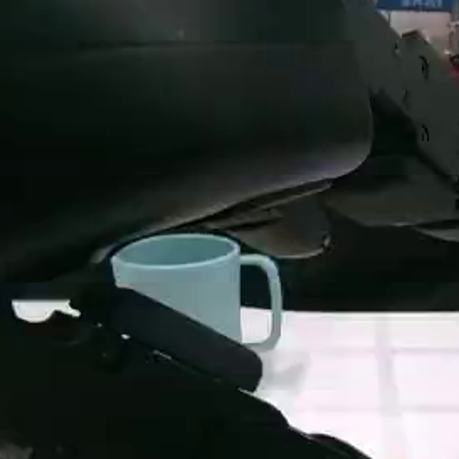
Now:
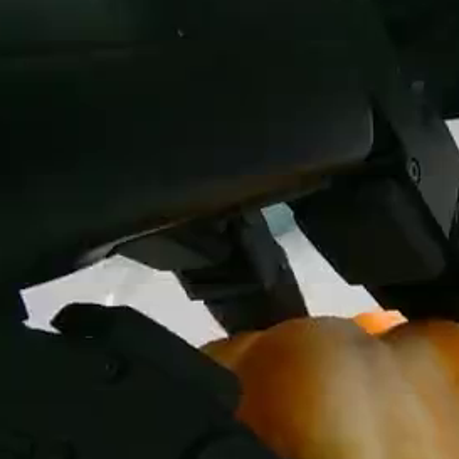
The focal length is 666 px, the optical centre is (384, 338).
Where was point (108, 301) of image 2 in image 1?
hidden
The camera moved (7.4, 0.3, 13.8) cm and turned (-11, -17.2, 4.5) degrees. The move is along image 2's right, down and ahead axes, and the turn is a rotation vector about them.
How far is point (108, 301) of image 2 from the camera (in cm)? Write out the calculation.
In image 1: hidden, so can't triangulate
Depth ≈ 29.3 cm
